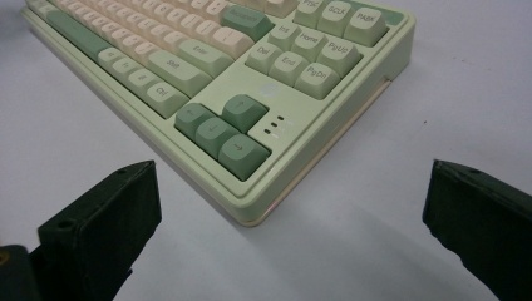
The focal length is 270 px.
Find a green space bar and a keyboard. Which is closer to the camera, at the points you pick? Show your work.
Green space bar: at (85, 40), depth ≈ 21.4 cm
Keyboard: at (241, 78), depth ≈ 15.9 cm
Comparison: 15.9 < 21.4
Closer: keyboard
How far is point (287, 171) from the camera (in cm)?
12.7
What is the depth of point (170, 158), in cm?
16.4
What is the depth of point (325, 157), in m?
0.147
